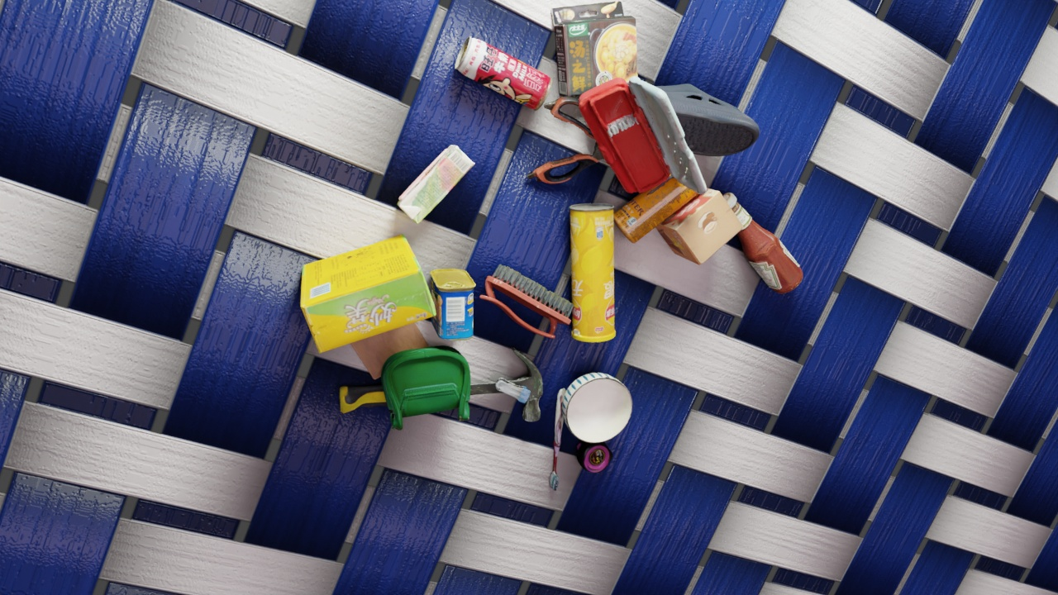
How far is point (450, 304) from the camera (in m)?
1.103
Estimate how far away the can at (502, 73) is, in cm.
108.5
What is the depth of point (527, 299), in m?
1.151
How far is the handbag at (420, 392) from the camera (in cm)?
113.8
